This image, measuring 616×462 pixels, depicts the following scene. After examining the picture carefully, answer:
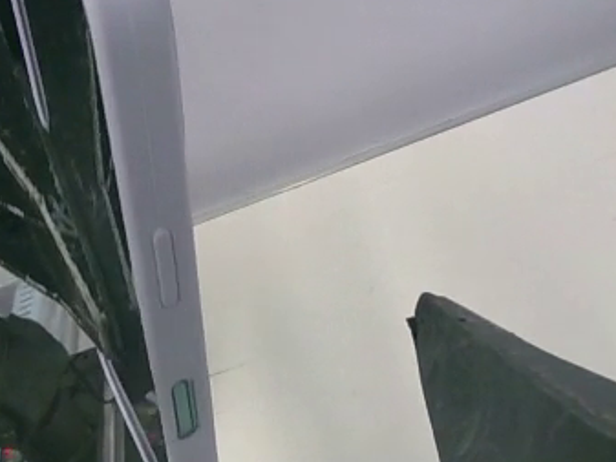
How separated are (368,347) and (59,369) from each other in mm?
255

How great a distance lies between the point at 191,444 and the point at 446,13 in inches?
27.71

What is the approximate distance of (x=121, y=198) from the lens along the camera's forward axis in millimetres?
112

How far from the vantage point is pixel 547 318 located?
58.2 cm

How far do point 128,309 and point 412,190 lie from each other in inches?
22.94

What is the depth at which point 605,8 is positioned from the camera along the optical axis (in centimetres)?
81.4

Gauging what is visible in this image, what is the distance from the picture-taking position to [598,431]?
85 mm

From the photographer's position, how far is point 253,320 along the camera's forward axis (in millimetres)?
668

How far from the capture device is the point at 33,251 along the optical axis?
0.20m

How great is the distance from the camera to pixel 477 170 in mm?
721

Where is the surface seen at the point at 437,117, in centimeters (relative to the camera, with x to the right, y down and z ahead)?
(14.9, -13.3, 86.2)

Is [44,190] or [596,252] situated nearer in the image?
[44,190]

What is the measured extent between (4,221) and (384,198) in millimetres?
560

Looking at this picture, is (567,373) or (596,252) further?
(596,252)

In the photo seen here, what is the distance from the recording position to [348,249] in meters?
0.70

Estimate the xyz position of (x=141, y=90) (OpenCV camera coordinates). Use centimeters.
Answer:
(-2.4, -2.0, 10.1)

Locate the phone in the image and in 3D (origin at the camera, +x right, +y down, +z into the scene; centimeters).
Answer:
(119, 148), at (-2.8, -1.2, 10.5)

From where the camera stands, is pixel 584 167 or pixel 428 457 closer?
pixel 428 457
